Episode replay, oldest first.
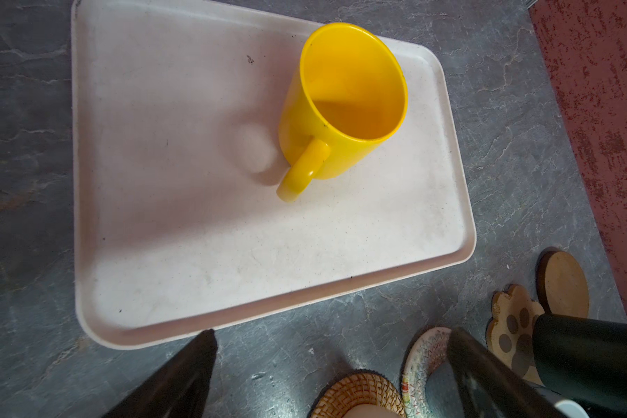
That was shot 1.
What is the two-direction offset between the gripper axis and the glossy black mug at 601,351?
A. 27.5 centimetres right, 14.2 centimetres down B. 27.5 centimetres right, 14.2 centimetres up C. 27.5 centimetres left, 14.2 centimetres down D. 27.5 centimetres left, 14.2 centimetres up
A

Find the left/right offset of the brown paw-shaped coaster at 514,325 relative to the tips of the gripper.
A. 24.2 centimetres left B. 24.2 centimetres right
B

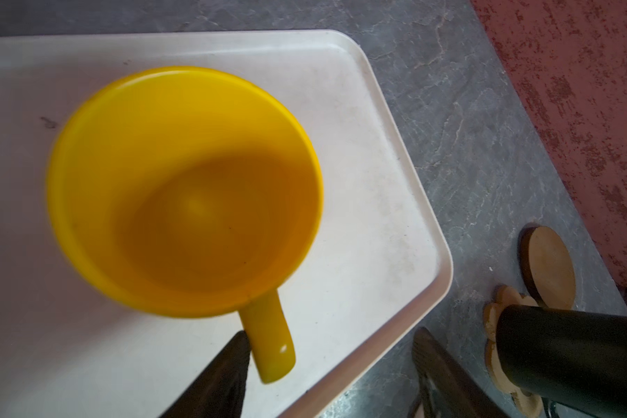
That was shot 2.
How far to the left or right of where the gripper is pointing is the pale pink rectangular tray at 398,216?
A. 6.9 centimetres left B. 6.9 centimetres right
B

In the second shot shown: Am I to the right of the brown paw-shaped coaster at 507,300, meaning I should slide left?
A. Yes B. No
B

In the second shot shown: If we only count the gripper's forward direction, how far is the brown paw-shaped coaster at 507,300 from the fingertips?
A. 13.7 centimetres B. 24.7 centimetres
A

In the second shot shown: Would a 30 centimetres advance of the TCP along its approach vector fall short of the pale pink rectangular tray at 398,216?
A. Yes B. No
B

